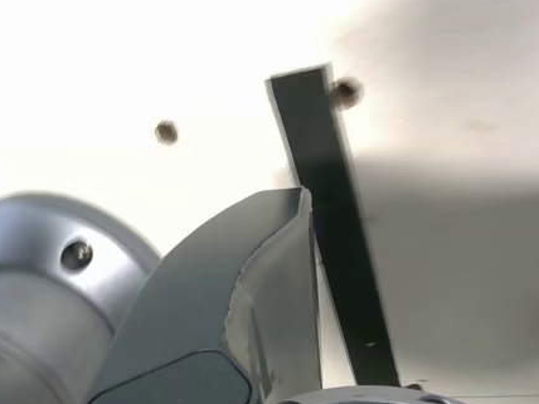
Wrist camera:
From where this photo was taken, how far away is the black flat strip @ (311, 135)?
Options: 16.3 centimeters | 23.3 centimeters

16.3 centimeters

